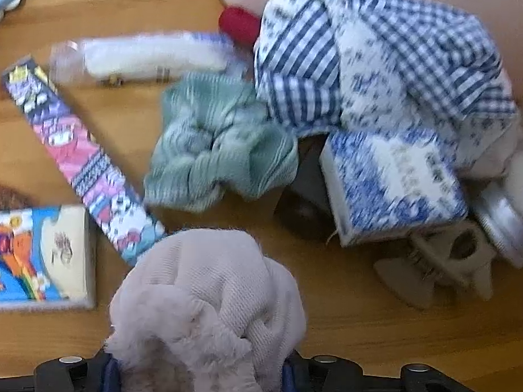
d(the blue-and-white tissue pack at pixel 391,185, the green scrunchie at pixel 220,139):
76 mm
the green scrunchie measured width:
65 mm
